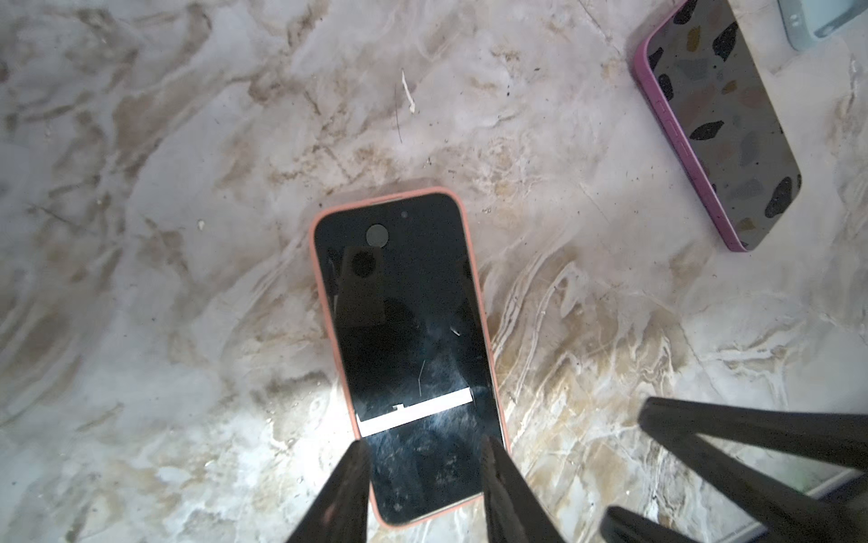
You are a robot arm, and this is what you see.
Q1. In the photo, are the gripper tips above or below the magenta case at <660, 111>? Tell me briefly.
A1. The gripper tips appear below the magenta case at <660, 111> in the photo.

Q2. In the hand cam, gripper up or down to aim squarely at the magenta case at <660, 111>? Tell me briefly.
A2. Up, in the camera frame.

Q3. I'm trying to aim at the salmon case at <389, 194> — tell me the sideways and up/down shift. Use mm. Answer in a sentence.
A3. Shift 17mm left and 57mm up.

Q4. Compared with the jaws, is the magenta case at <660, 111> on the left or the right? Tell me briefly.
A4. Right for the magenta case at <660, 111>.

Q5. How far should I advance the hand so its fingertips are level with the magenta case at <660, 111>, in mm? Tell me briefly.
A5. Estimated 141mm.

